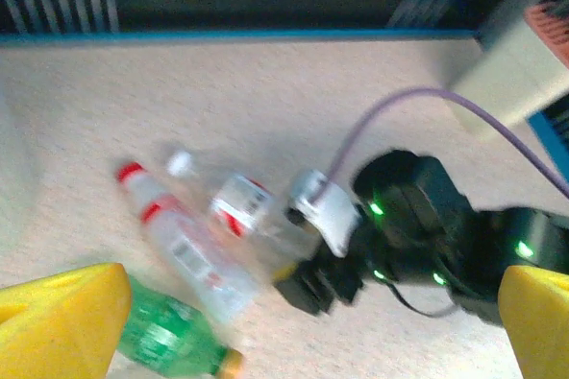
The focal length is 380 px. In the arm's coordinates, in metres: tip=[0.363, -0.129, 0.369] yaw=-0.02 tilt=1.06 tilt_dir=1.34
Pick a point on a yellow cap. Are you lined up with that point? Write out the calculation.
Yellow cap: at (232, 366)
Going straight down, the gripper lands at: (197, 351)
Error right in the image ~ 0.034 m
Error up in the image ~ -0.010 m
Image right, in the arm's axes = (cos(yaw), sin(yaw)) = (cos(-0.02), sin(-0.02)) = (1.000, -0.020)
Image up, in the arm's axes = (-sin(yaw), cos(yaw)) = (0.020, 1.000)
Move = error right * image right + error up * image up = 0.034 * (1.000, -0.020) + (-0.010) * (0.020, 1.000) = (0.034, -0.011) m
Target = tip + move = (0.363, -0.129) + (0.034, -0.011) = (0.397, -0.140) m
Length of the move = sqrt(0.034**2 + (-0.011)**2) = 0.036 m
Lined up (within 0.02 m)? 0.036 >= 0.02, so no
